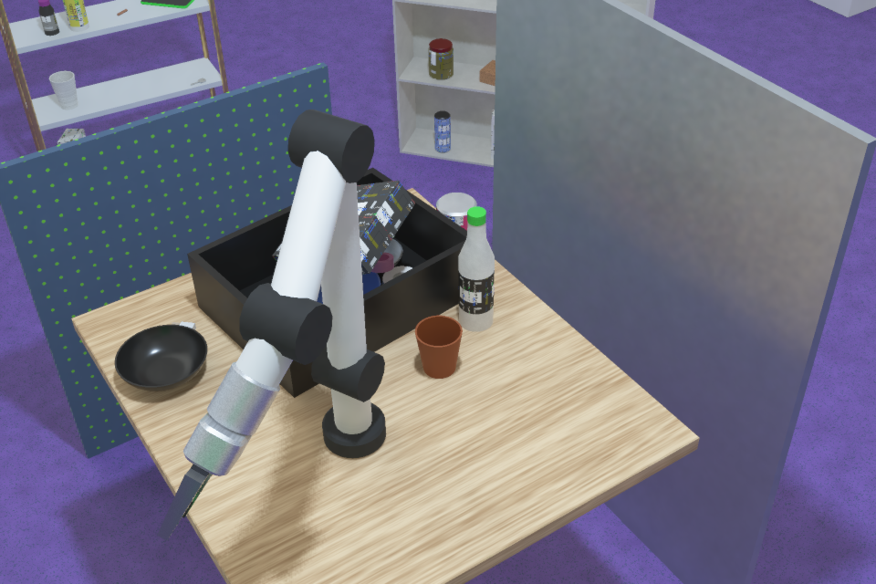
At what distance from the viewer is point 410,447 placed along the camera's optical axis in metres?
1.63

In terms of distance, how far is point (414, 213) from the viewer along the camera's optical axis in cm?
194.2

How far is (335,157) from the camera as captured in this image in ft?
4.21

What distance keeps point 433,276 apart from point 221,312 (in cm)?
36.7

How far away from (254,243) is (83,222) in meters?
0.52

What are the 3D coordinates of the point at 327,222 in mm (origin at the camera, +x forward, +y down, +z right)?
(1271, -83, -132)

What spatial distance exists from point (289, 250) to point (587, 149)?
0.88 metres

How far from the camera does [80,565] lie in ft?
7.62

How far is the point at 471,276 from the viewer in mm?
1757

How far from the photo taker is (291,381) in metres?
1.70

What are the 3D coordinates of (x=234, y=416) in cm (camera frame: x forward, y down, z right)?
(122.9, 14.3, -23.4)

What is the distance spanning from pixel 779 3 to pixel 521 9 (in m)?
2.80

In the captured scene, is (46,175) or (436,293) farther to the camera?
(46,175)

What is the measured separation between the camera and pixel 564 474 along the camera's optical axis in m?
1.59

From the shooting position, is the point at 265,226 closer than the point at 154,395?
No

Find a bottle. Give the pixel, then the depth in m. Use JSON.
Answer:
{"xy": [476, 275], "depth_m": 1.752}

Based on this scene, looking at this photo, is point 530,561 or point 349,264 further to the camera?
point 530,561

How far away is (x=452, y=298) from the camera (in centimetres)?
187.0
